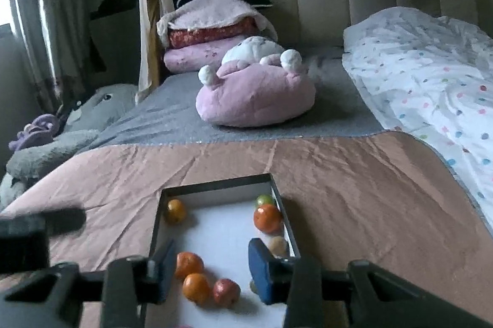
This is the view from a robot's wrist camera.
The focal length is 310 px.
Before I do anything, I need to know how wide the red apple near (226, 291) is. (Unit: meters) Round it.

0.03m

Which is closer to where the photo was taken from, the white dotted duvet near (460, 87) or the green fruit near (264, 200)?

The green fruit

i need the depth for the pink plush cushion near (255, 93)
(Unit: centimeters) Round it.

71cm

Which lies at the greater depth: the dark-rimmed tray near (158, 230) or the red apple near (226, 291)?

The dark-rimmed tray

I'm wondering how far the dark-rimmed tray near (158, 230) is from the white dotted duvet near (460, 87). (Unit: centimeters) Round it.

77cm

